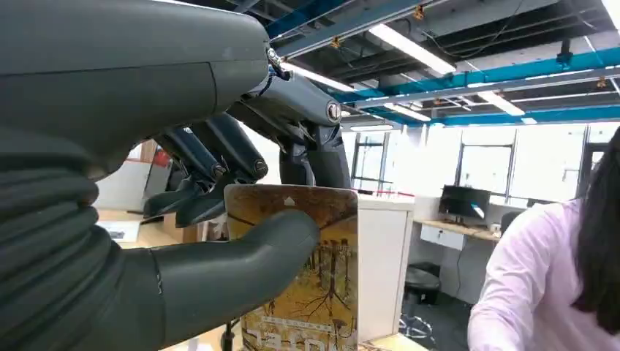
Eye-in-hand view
Could you estimate how far point column 564, row 257 is from the camera?
Options: 58.4 centimeters | 27.0 centimeters
Answer:
58.4 centimeters
Which is further off, point column 561, row 309 or point column 137, row 207?
Options: point column 137, row 207 | point column 561, row 309
Answer:
point column 137, row 207
Compute the norm of the vector from point column 524, row 238 to point column 561, row 309.
Options: 28.0 centimeters | 14.2 centimeters
Answer:
14.2 centimeters
